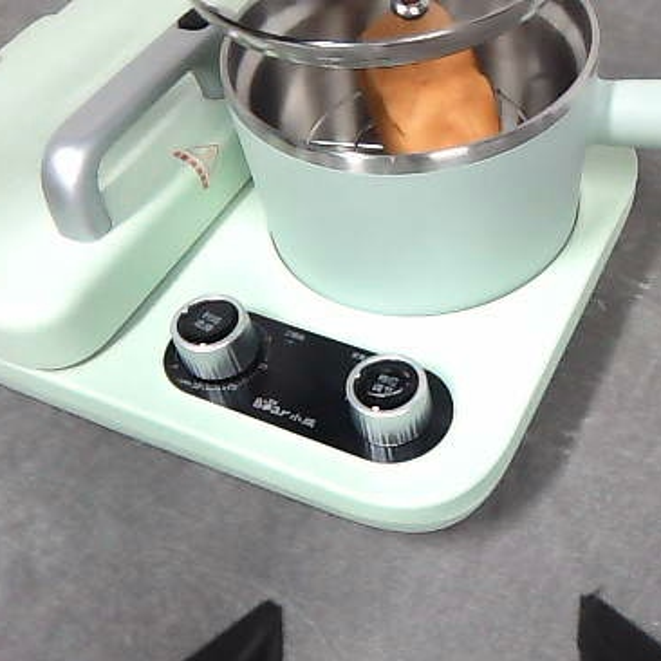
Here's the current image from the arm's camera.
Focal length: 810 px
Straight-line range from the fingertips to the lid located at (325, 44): 25.5 cm.
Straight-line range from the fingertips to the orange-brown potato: 25.9 cm.
